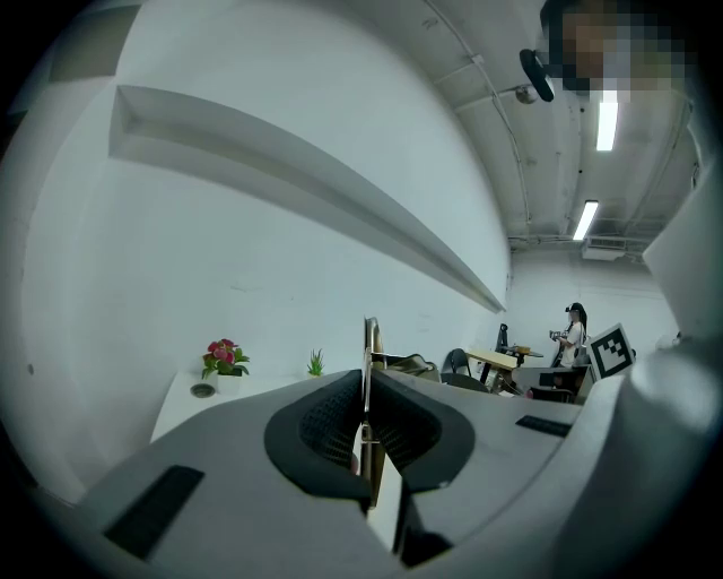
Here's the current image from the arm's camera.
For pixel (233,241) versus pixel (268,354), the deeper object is pixel (268,354).
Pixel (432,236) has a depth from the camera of 0.85 m.
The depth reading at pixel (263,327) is 0.51 m.
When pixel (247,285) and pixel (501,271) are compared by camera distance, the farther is pixel (501,271).
